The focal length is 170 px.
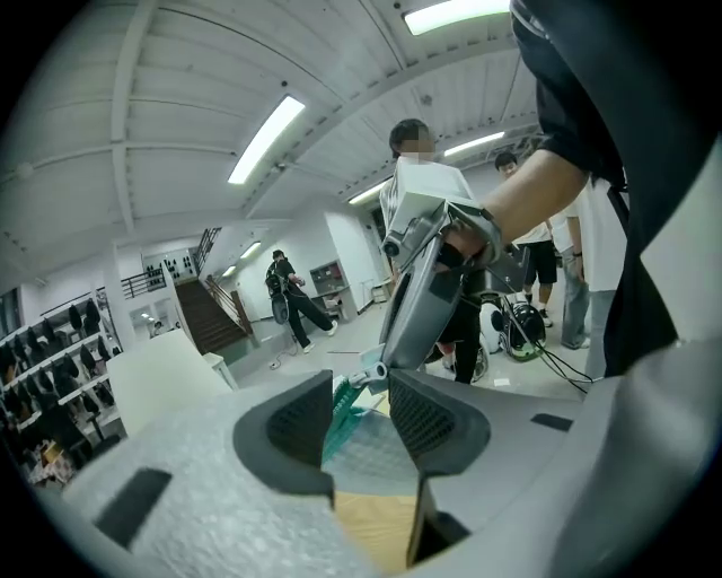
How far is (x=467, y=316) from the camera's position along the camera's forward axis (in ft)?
0.502

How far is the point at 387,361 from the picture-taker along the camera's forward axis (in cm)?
11.1

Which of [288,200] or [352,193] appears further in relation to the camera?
[352,193]

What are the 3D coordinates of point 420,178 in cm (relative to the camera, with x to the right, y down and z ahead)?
(4.9, -9.0, 12.4)

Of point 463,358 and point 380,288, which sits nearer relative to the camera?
point 463,358

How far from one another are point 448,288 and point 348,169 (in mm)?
3816

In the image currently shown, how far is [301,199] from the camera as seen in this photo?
3510mm

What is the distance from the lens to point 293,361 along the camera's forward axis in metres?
2.509

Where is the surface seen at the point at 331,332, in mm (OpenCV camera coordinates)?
(-577, 866, 3171)

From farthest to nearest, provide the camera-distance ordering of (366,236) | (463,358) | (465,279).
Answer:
(366,236)
(463,358)
(465,279)

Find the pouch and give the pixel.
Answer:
(359, 435)

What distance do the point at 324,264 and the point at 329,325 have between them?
4.657 ft

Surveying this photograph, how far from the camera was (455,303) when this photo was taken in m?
0.109

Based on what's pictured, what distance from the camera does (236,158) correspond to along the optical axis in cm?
161.1

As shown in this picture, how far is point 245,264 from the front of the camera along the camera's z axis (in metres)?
4.716

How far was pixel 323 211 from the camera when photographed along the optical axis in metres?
3.523

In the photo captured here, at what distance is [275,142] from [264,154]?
0.583m

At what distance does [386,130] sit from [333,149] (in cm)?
90.8
